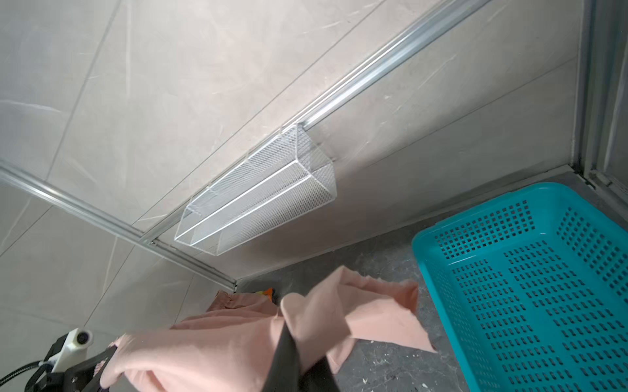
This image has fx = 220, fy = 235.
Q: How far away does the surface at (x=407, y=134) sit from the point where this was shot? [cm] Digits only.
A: 44.7
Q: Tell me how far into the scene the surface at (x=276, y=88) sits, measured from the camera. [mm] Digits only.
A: 403
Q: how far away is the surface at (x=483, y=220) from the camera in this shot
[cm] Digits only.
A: 43.9
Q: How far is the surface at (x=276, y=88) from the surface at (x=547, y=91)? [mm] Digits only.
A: 463
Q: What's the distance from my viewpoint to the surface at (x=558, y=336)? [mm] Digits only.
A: 351
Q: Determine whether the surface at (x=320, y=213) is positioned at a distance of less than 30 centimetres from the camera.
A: nope
